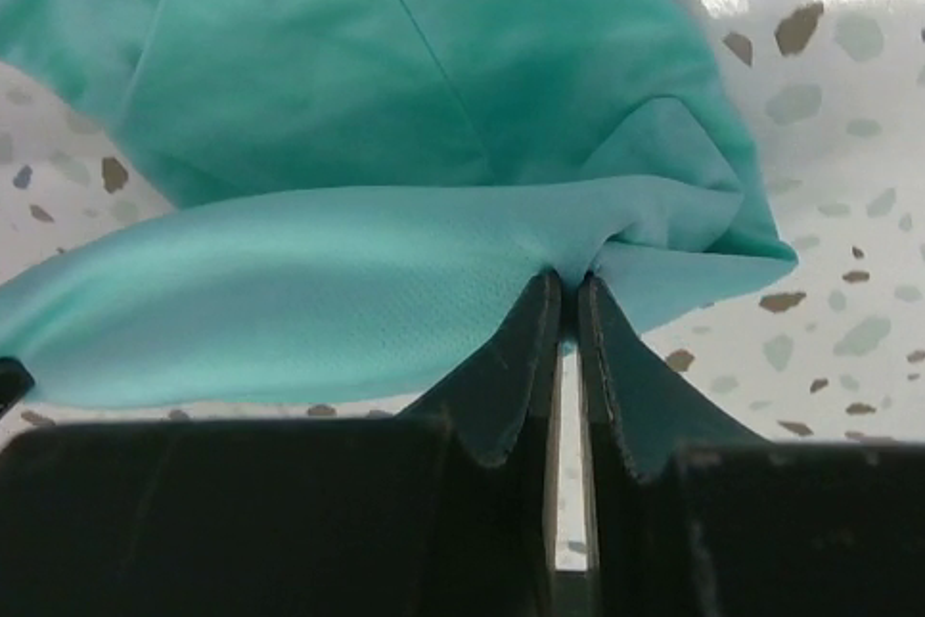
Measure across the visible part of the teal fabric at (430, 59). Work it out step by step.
Physical size: about 25.6 cm
Endpoints: (27, 71), (708, 51)
Size in pixels = sqrt((708 - 27)^2 + (71 - 51)^2) = 681 px
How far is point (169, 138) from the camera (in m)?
0.295
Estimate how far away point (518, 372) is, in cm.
9.2
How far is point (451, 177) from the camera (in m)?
0.283
